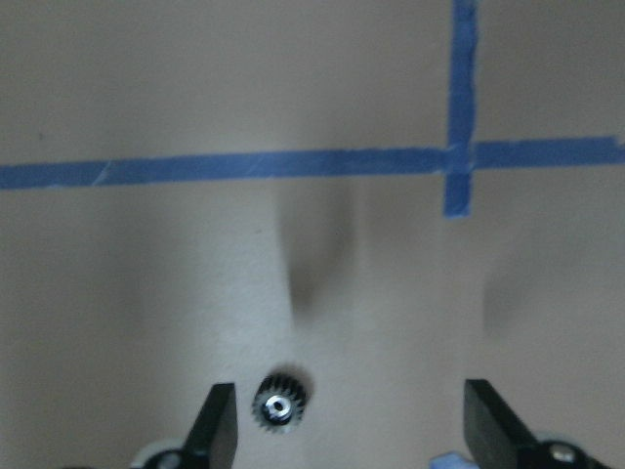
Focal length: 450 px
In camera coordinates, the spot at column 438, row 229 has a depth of 7in.
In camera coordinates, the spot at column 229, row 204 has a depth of 7in.
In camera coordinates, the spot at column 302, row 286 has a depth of 7in.
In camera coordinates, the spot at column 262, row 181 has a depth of 7in.
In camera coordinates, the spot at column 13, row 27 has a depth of 7in.
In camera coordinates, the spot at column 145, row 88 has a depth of 7in.
